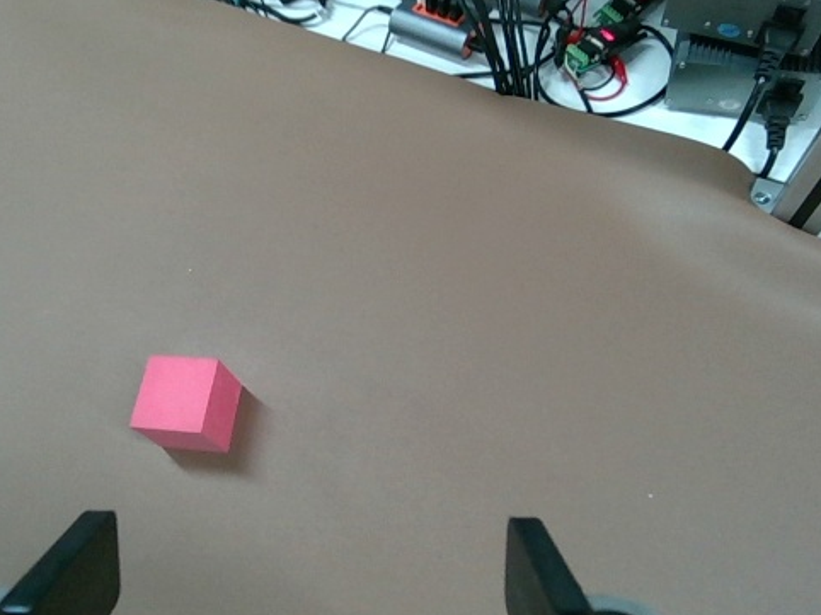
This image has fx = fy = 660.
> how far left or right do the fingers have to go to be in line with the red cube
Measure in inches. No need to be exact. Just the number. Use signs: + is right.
-5
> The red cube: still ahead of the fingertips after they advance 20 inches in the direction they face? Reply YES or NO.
NO
